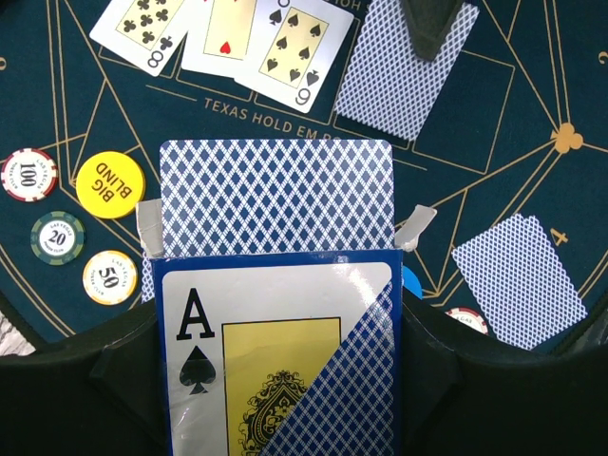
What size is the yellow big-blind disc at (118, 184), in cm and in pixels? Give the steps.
True size ≈ 5.1 cm
Edges: (76, 184), (144, 184)
Size in the image = 144 - 76 = 68 px
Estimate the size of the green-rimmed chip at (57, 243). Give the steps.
True size ≈ 4.0 cm
Edges: (57, 211), (57, 265)
Size in the image = 265 - 211 = 54 px
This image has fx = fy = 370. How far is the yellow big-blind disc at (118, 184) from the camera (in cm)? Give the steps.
Distance = focal length * true size / size in the image = 370 * 5.1 / 68 = 27.7 cm
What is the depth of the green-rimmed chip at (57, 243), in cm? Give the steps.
Distance = focal length * true size / size in the image = 370 * 4.0 / 54 = 27.4 cm
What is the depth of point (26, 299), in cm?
27.5
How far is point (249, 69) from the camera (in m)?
0.285
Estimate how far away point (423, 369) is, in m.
0.084
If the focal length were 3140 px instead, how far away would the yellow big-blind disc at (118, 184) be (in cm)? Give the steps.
Distance = focal length * true size / size in the image = 3140 * 5.1 / 68 = 235.5 cm
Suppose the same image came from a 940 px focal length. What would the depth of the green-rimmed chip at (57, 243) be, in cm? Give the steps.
Distance = focal length * true size / size in the image = 940 * 4.0 / 54 = 69.6 cm
